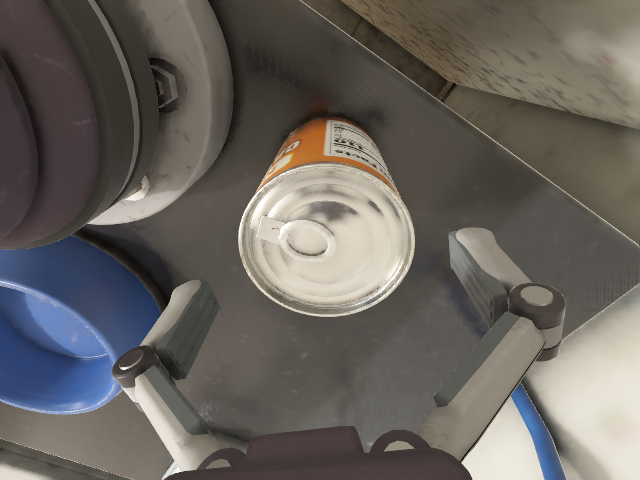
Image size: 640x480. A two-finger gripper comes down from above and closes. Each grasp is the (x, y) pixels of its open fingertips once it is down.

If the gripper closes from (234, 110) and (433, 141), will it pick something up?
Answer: No

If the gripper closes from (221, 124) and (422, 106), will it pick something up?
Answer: No

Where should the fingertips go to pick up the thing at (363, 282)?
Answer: [[239, 213], [416, 220]]

